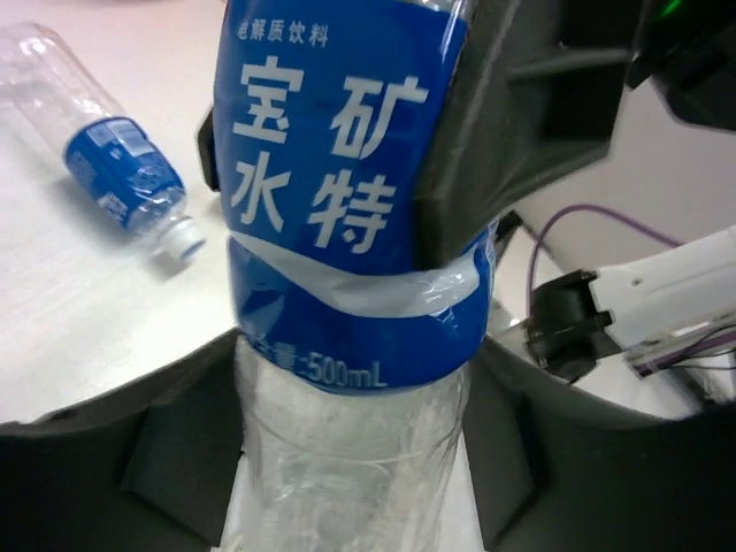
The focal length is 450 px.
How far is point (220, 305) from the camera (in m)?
0.380
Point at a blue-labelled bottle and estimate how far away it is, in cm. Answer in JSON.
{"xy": [113, 160], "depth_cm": 32.4}
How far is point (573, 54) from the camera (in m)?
0.082
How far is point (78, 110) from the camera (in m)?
0.336
